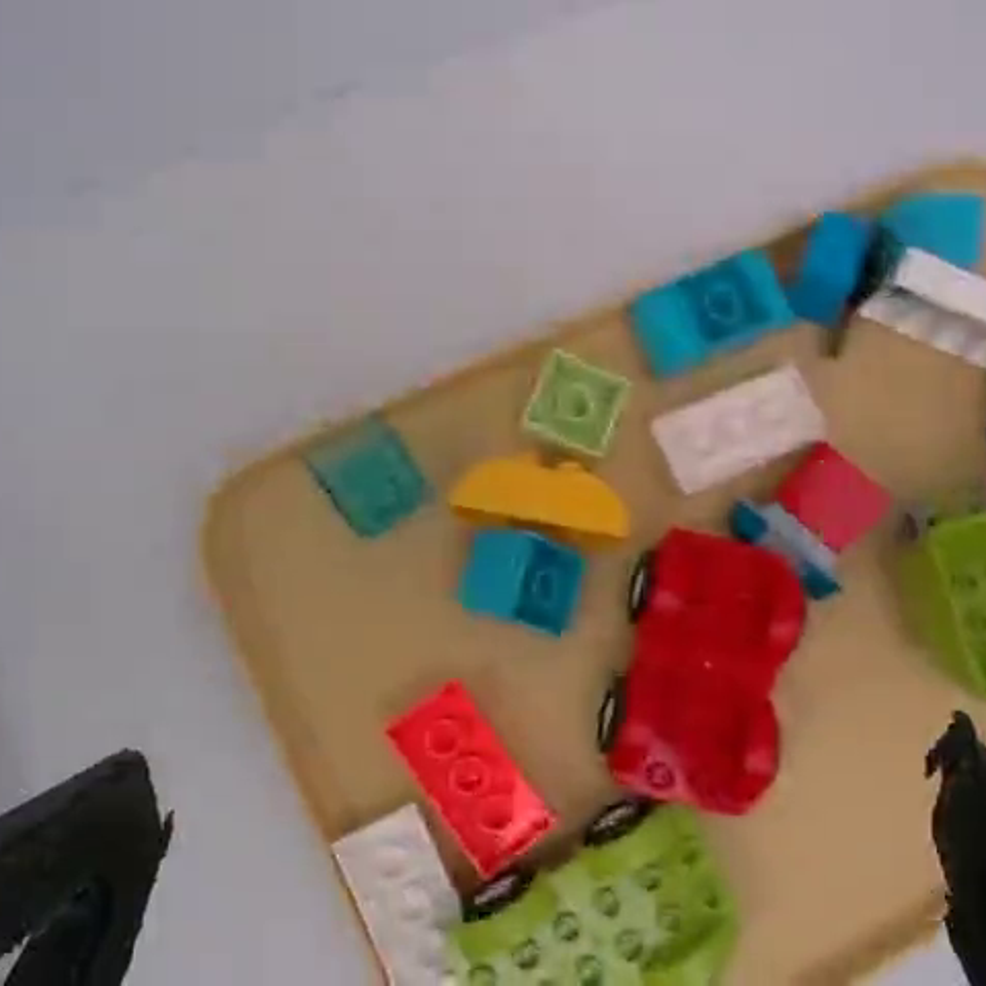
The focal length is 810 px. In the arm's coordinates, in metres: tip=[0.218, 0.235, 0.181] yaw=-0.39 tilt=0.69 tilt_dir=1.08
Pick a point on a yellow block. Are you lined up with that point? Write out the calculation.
Yellow block: pixel (541, 502)
Where the gripper would land, going straight down: (499, 722)
Gap right in the image ≈ 0.014 m
Gap up in the image ≈ 0.077 m
Image right, in the arm's axes = (cos(yaw), sin(yaw)) = (cos(-0.39), sin(-0.39)) = (0.925, -0.380)
Image up, in the arm's axes = (-sin(yaw), cos(yaw)) = (0.380, 0.925)
Move = gap right · image right + gap up · image up = 0.014 · (0.925, -0.380) + 0.077 · (0.380, 0.925) = (0.042, 0.066) m
Target = tip + move = (0.218, 0.235) + (0.042, 0.066) = (0.260, 0.301) m
Length of the move = √(0.042² + 0.066²) = 0.078 m
Lined up (within 0.02 m)? 0.078 ≥ 0.02, so no
